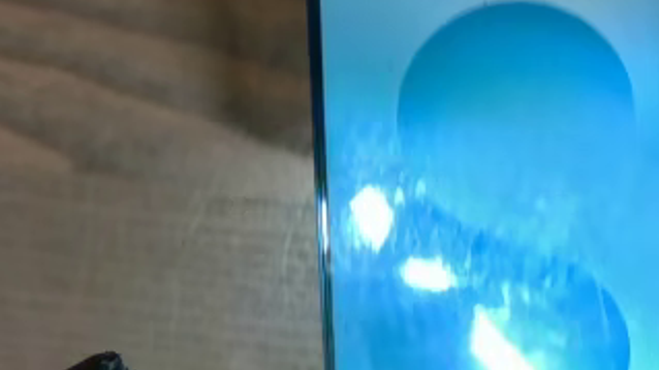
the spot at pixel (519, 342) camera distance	13.7 cm.
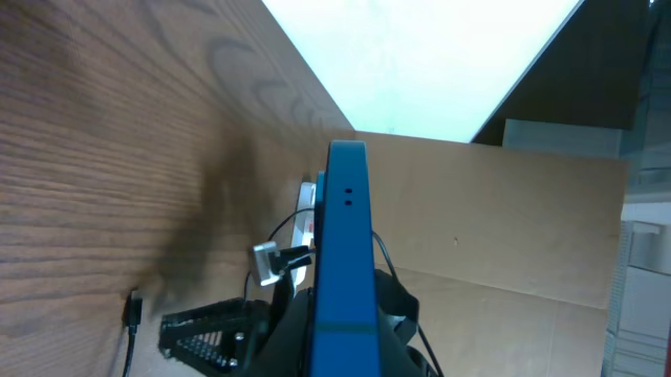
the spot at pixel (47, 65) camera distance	20.2 cm.
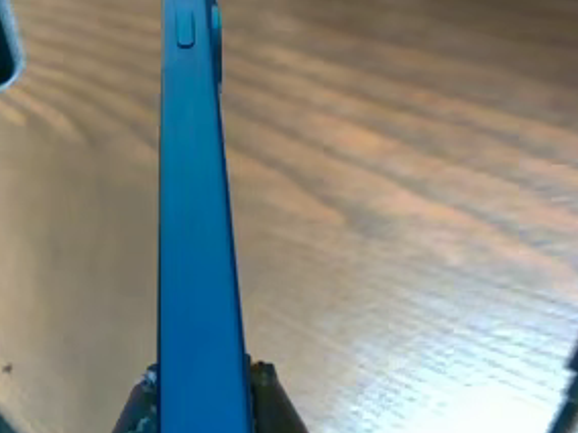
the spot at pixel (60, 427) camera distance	35.0 cm.
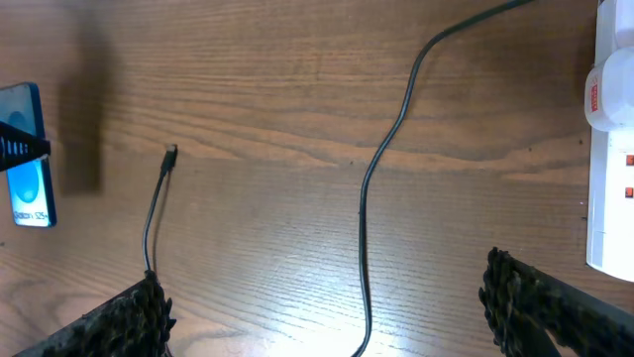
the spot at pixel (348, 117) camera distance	30.4 cm.
